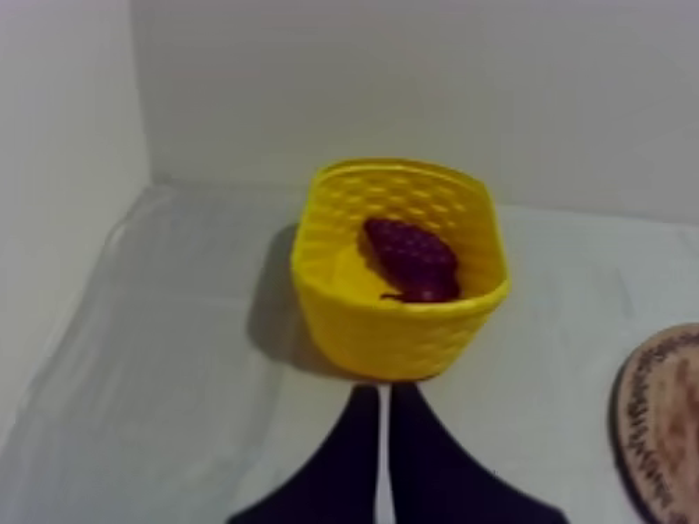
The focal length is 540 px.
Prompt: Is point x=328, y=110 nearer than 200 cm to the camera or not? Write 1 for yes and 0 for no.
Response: 1

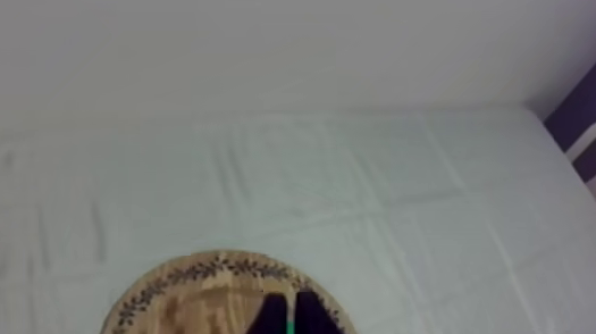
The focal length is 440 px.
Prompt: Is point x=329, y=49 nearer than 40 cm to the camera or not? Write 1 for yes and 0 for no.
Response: 0

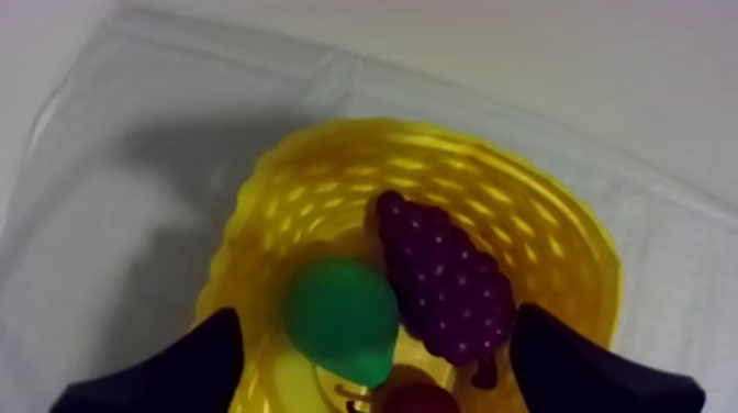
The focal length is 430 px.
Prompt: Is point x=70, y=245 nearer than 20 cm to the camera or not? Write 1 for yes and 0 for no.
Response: 0

